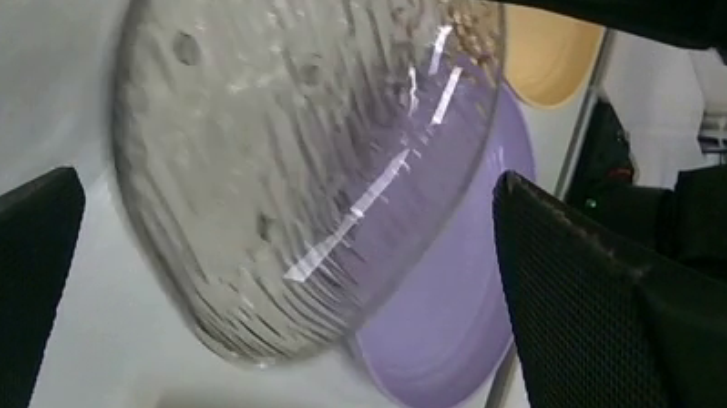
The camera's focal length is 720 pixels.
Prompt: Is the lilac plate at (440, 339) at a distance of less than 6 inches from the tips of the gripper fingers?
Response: no

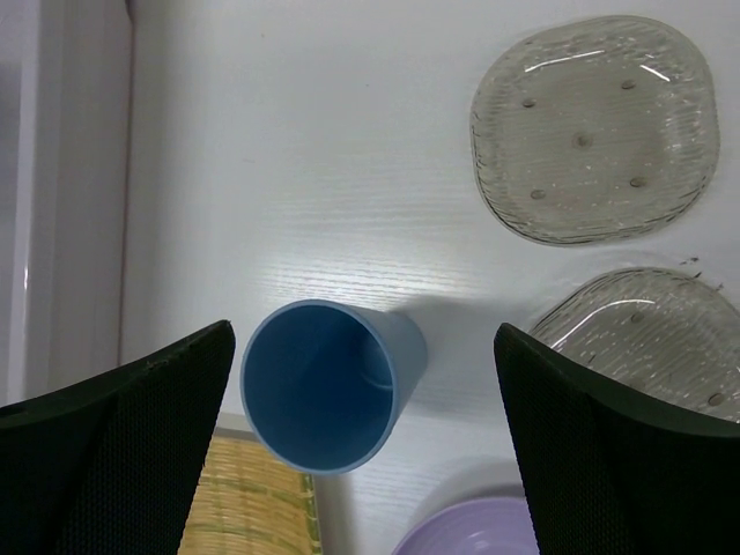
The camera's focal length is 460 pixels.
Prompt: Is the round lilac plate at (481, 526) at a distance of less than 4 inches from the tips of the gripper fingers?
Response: no

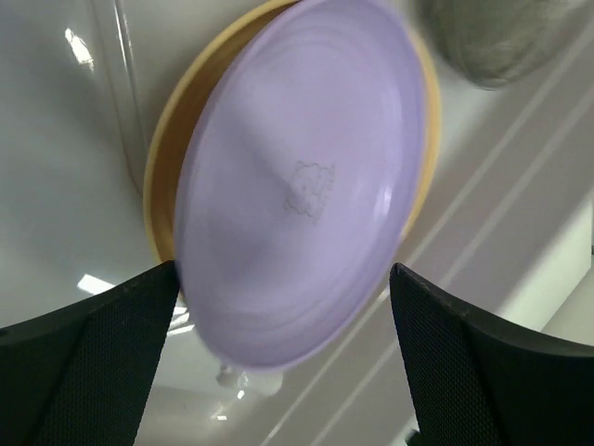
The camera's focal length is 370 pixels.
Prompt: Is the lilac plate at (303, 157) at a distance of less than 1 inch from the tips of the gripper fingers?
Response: no

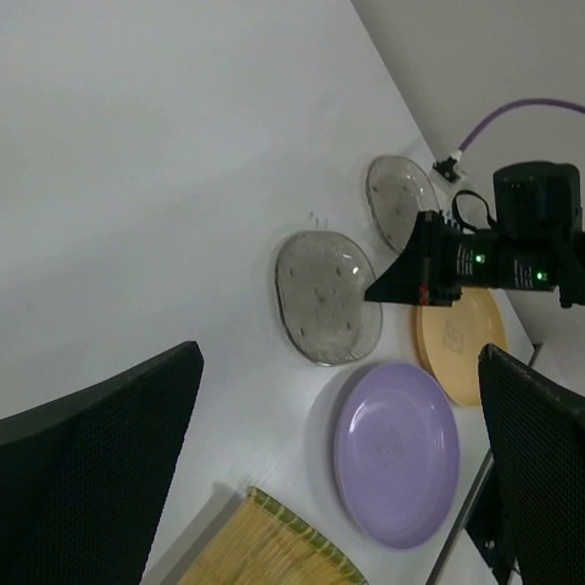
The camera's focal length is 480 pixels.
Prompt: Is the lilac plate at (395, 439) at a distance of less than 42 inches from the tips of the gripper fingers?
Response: yes

